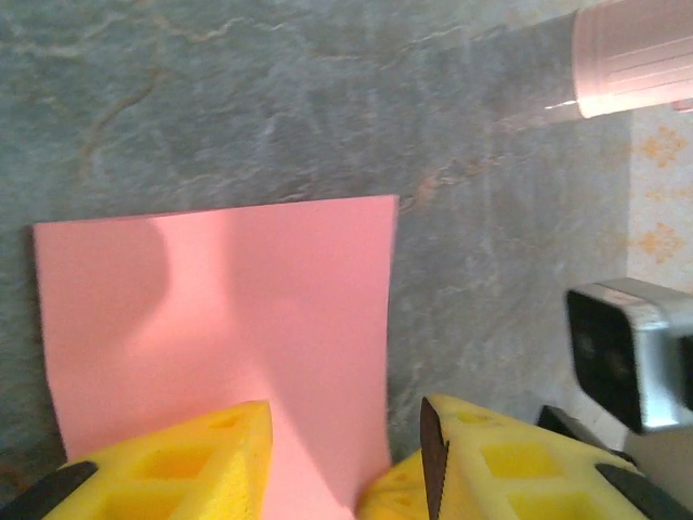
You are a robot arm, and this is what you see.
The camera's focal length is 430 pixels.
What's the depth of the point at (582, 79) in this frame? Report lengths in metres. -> 0.346 metres
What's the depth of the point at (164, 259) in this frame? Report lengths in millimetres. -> 92 millimetres
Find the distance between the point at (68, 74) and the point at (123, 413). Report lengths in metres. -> 0.067 metres
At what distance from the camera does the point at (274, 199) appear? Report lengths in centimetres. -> 11.5 centimetres
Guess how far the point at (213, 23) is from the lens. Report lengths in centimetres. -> 10.0 centimetres
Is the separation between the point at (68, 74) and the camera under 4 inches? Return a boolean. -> True
